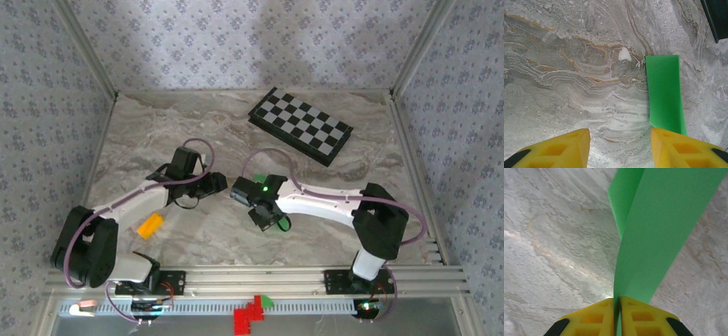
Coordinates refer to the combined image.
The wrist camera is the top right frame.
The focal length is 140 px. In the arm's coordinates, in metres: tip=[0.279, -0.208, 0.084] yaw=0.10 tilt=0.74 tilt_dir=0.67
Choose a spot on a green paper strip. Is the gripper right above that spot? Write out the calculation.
Green paper strip: pixel (664, 91)
Where the gripper would land: (580, 112)
Gap right in the picture ≈ 0.124 m
Gap up in the picture ≈ 0.016 m
Picture right, in the arm's axes = (cos(yaw), sin(yaw)) = (cos(0.10), sin(0.10)) = (0.995, 0.100)
Picture up, in the arm's axes = (-sin(yaw), cos(yaw)) = (-0.100, 0.995)
Move = gap right × picture right + gap up × picture up = 0.124 × (0.995, 0.100) + 0.016 × (-0.100, 0.995) = (0.122, 0.028) m
Target = tip + move = (0.279, -0.208) + (0.122, 0.028) = (0.401, -0.180) m
Distance to move = √(0.122² + 0.028²) = 0.125 m
Lined up (within 0.02 m)? 0.125 ≥ 0.02, so no
